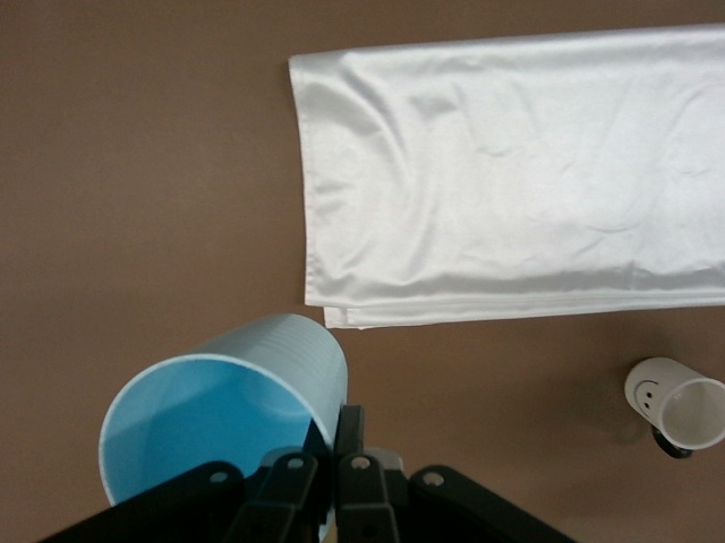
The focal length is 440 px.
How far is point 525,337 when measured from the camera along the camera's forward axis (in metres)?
0.606

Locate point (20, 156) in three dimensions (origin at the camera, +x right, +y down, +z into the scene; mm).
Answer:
(-446, -155, 562)

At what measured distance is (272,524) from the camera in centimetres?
8.7

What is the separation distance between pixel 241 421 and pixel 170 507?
0.096 m

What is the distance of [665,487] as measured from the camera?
64.9 centimetres

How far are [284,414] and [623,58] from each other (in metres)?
0.588

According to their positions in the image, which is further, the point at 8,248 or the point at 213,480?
the point at 8,248

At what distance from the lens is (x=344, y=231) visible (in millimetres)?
577

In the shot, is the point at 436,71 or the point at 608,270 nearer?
the point at 436,71

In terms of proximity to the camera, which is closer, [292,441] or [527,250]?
[292,441]

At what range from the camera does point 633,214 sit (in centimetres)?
57.0

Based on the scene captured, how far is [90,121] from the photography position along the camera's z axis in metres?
0.554

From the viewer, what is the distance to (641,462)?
64.1 cm

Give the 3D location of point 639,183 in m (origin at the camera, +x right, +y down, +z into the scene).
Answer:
(0.354, -0.120, 0.564)

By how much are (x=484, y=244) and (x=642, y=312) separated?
243mm

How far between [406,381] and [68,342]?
476mm

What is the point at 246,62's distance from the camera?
1.777 ft

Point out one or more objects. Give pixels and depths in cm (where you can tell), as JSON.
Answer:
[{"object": "blue cup", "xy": [228, 408], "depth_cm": 18.8}, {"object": "mug", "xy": [679, 405]}]
